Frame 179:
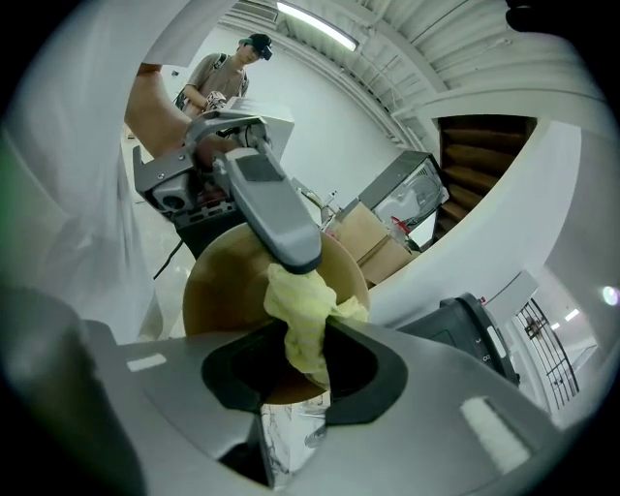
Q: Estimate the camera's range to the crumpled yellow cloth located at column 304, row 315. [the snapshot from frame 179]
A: 0.09m
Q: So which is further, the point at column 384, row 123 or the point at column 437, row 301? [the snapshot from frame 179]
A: The point at column 384, row 123
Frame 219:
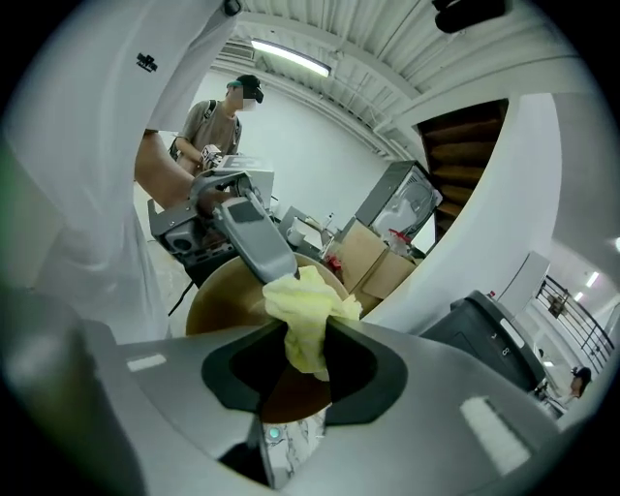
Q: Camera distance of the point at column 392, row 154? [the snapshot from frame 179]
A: 2.59m
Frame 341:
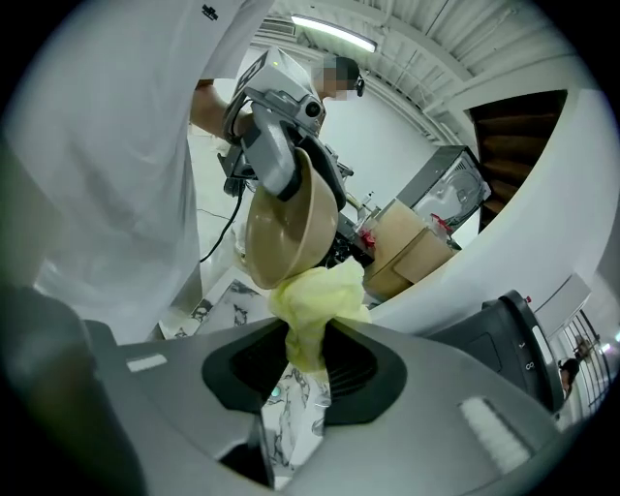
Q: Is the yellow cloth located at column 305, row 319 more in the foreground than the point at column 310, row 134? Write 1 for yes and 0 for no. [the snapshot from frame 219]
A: 1
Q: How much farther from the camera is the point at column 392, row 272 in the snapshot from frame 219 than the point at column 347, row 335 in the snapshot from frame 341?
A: 0.63m
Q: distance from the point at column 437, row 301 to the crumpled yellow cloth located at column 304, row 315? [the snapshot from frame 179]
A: 1.14m
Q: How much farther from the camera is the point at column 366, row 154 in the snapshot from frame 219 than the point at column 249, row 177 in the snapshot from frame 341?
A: 2.56m
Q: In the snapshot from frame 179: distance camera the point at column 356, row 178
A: 2.84m
